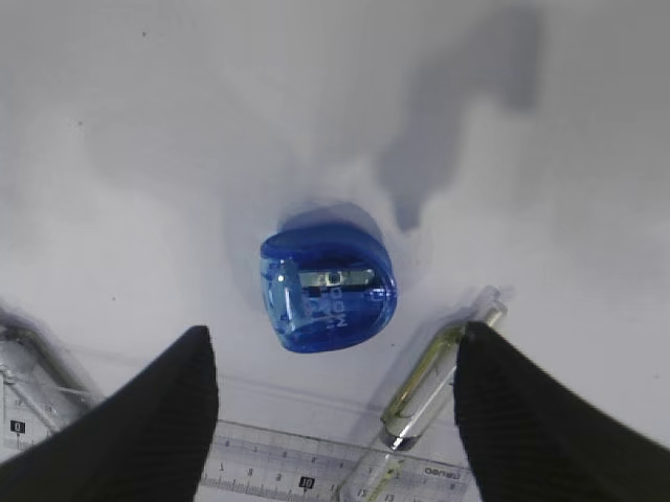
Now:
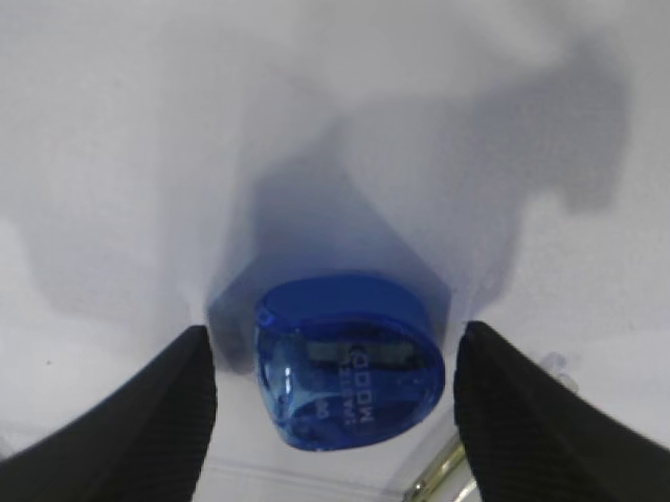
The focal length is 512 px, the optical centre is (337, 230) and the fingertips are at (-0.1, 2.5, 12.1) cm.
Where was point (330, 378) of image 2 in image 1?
[315, 299]
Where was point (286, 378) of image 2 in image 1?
[285, 299]
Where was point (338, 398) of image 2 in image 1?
[321, 313]
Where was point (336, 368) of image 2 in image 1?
[319, 292]
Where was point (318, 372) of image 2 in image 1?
[307, 294]
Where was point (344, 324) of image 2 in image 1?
[324, 253]
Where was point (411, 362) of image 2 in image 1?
[373, 283]
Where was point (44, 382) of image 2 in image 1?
[110, 314]
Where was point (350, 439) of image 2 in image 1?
[331, 344]
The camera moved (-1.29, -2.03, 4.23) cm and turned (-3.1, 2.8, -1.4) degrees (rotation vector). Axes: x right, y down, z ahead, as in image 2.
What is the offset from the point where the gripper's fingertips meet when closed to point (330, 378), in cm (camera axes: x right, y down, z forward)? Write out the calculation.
Match in image 1: (315, 299)
Lens distortion: small
Corrected for the turn = (315, 299) rotated by (3.1, -2.8, 1.4) degrees = (289, 270)
Shift in y = 270 − 378 = -108 px
Pixels from centre = 270 − 230 = 40 px
Depth = (focal length × move down − pixels from centre × move ahead) / shift = (512 × (-2.03) − 40 × 4.23) / (-108) = (-1039.36 − 169.2) / (-108) = -1208.56 / (-108) = 11.2 cm
Right of the camera = (x − centre x) × depth / focal length = (330 − 337) × 11.2 / 512 = -0.2 cm
Down from the camera = (y − centre y) × depth / focal length = (378 − 230) × 11.2 / 512 = 3.2 cm
Offset = (right, down, depth) − fingertips = (-0.2, 3.2, 11.2) − (-0.1, 2.5, 12.1) = (-0.1, 0.7, -0.9) cm
If I closed now, would that point be between the fingertips? yes
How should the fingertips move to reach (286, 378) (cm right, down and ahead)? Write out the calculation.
Match in image 1: (285, 299)
Lens distortion: small
Corrected for the turn = (285, 299) rotated by (3.1, -2.8, 1.4) degrees = (259, 270)
Shift in y = 270 − 378 = -108 px
Pixels from centre = 270 − 230 = 40 px
Depth = (focal length × move down − pixels from centre × move ahead) / shift = (512 × (-2.03) − 40 × 4.23) / (-108) = (-1039.36 − 169.2) / (-108) = -1208.56 / (-108) = 11.2 cm
Right of the camera = (x − centre x) × depth / focal length = (286 − 337) × 11.2 / 512 = -1.1 cm
Down from the camera = (y − centre y) × depth / focal length = (378 − 230) × 11.2 / 512 = 3.2 cm
Offset = (right, down, depth) − fingertips = (-1.1, 3.2, 11.2) − (-0.1, 2.5, 12.1) = (-1.0, 0.7, -0.9) cm
If I closed now, would that point be between the fingertips? yes
